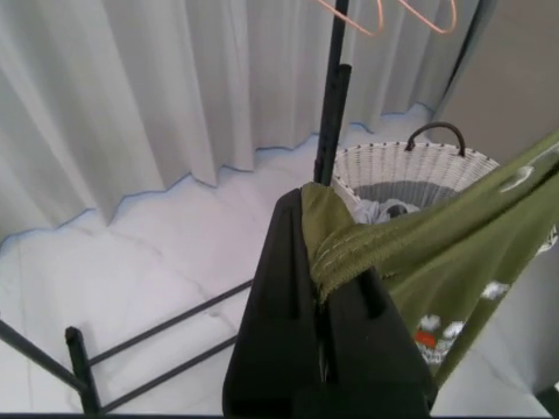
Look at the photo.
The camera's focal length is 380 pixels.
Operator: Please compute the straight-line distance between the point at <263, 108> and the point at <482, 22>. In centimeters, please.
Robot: Roughly 88.4 centimeters.
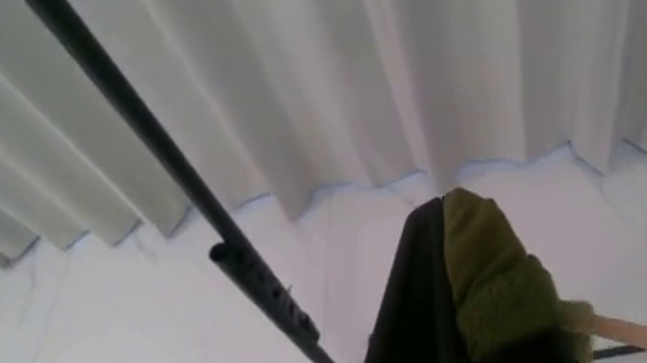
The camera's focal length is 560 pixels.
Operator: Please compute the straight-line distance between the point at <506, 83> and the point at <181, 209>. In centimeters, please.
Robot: Roughly 98.9 centimeters.
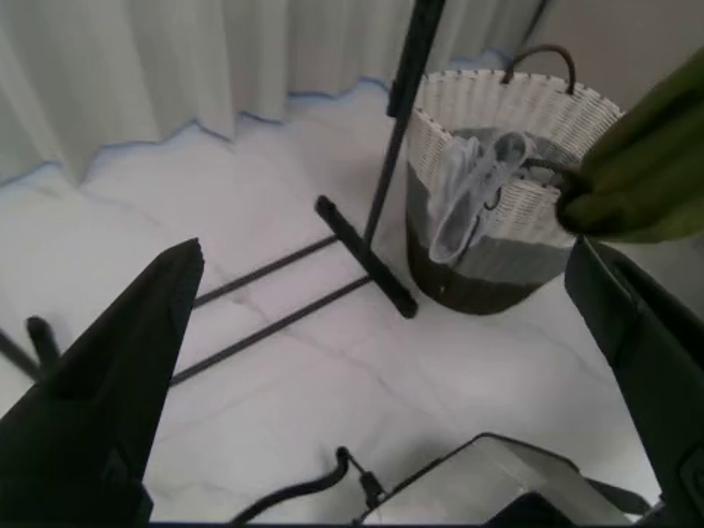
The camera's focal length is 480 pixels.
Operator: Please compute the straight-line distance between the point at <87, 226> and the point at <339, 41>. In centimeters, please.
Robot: Roughly 87.8 centimeters.
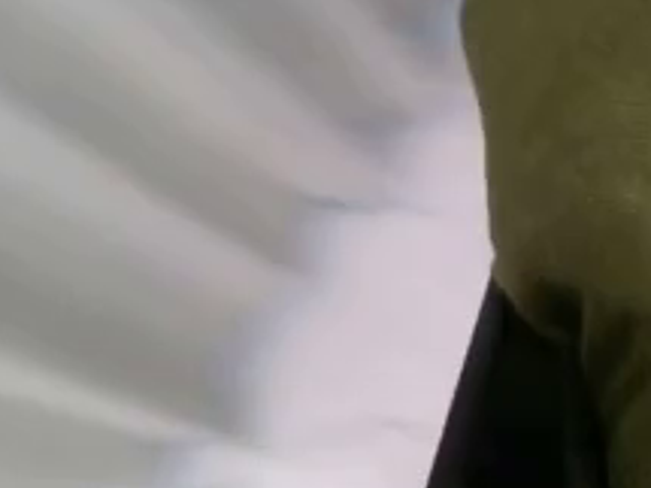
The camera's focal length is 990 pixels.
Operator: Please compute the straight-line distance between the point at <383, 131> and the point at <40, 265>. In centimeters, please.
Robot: Roughly 52.3 centimeters.
